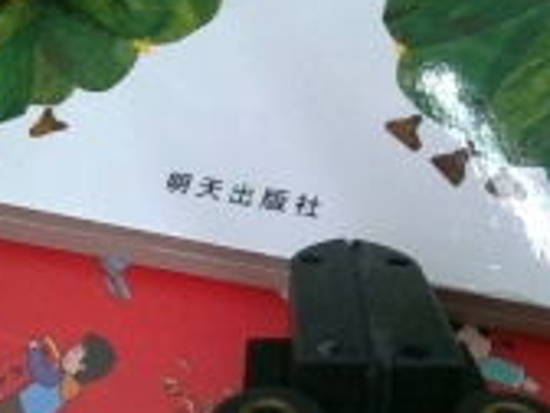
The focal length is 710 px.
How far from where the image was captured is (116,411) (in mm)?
110

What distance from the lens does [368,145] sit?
3.93 inches

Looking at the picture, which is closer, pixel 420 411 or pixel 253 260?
pixel 420 411

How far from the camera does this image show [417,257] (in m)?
0.091

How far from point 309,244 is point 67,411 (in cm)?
4.9

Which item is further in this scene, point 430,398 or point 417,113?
point 417,113

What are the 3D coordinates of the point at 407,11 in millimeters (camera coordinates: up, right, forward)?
(31, 21, 114)

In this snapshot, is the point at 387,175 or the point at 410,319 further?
the point at 387,175

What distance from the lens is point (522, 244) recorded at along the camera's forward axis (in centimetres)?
9.0

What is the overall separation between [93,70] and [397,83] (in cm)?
4.8

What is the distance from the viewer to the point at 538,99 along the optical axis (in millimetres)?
101

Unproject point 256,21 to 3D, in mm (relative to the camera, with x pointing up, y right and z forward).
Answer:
(30, -3, 117)

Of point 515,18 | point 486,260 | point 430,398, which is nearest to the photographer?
point 430,398

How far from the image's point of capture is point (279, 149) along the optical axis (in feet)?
0.332

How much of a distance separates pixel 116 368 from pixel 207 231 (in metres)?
0.033

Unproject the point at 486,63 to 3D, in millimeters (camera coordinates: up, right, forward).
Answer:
(21, 31, 105)

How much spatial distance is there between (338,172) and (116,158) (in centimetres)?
3.2

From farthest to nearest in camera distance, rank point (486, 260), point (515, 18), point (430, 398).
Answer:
point (515, 18)
point (486, 260)
point (430, 398)

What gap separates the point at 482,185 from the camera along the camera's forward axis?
95mm

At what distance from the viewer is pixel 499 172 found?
9.6 centimetres

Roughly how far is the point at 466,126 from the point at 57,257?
0.241 feet

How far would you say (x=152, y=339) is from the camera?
0.116 metres
